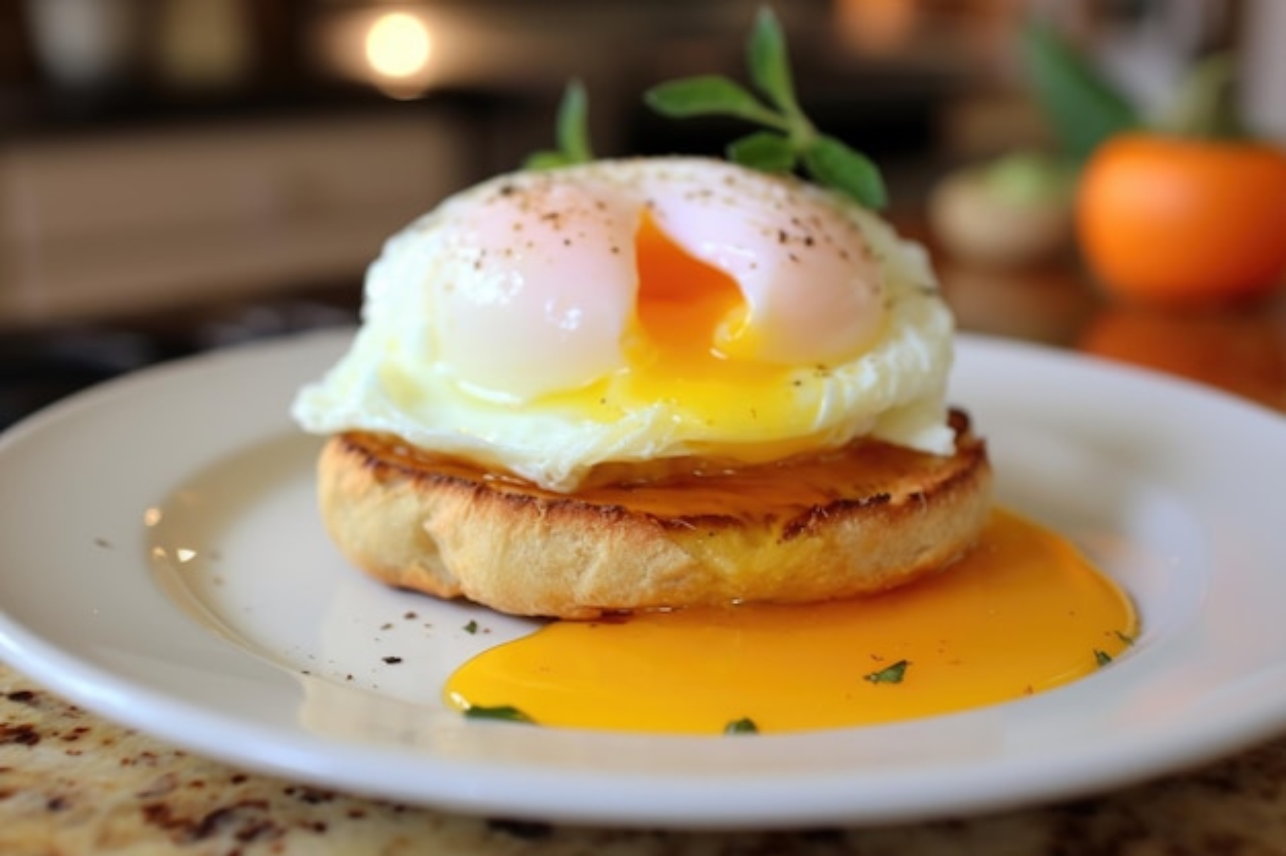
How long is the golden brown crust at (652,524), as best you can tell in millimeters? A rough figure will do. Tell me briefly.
Measured end to end, the golden brown crust at (652,524) is approximately 87mm.
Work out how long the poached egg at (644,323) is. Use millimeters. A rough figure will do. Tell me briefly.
The longest measurement of the poached egg at (644,323) is around 92mm.
